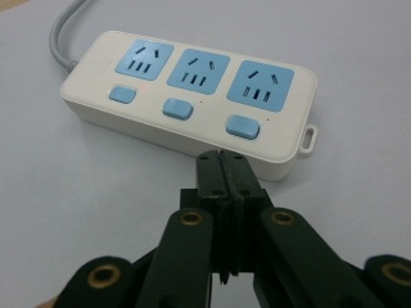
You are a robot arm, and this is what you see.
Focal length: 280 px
**Estimate the actual length of the power strip at (192,107). Answer in millimeters. A rough figure will do.**
about 174 mm

**gripper aperture needed for the power strip at (192,107)? Answer in millimeters. A rough figure will do.**
about 72 mm

**What's the depth to the power strip at (192,107)? Answer in millimeters. A rough figure will do.**
about 171 mm

